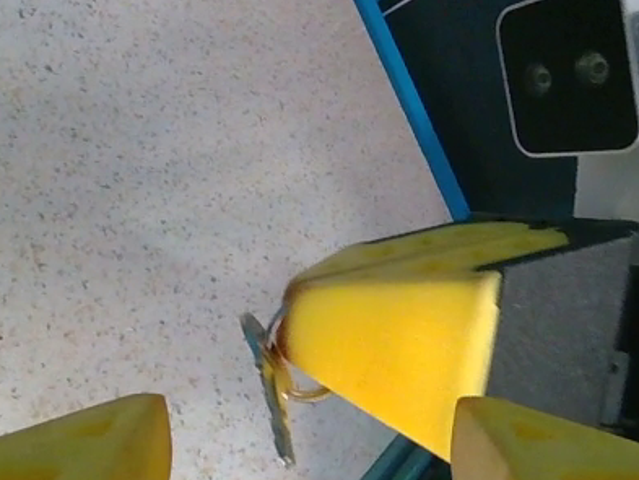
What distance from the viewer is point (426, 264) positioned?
126mm

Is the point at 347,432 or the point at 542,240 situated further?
the point at 347,432

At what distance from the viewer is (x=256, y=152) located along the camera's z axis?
434mm

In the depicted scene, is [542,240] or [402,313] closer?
[402,313]

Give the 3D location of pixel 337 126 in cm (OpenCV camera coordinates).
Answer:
(1.5, -9.6, 53.0)

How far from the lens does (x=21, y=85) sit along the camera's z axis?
30.5 cm

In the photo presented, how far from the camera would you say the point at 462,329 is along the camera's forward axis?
0.111 m

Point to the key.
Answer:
[273,389]

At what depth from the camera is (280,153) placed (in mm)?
455

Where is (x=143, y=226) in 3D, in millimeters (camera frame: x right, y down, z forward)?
(-94, -7, 337)

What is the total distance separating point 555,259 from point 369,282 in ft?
0.114

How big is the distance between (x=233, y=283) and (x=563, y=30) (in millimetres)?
259

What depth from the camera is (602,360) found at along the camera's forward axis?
129mm

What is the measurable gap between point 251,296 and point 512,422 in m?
0.310

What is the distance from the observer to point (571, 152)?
0.163 m

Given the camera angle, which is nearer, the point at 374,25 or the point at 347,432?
the point at 347,432

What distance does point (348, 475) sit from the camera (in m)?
0.402

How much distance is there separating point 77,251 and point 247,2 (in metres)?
0.273
